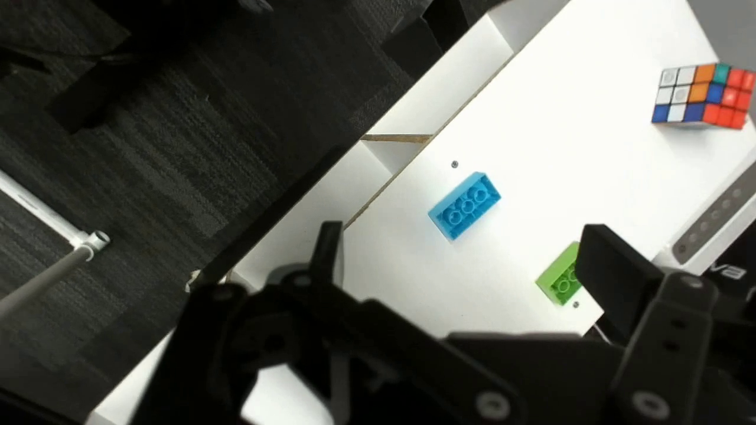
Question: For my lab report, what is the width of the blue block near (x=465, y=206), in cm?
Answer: 3.8

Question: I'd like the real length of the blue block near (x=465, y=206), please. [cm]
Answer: 6.9

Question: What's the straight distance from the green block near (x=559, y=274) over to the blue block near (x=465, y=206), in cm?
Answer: 13.5

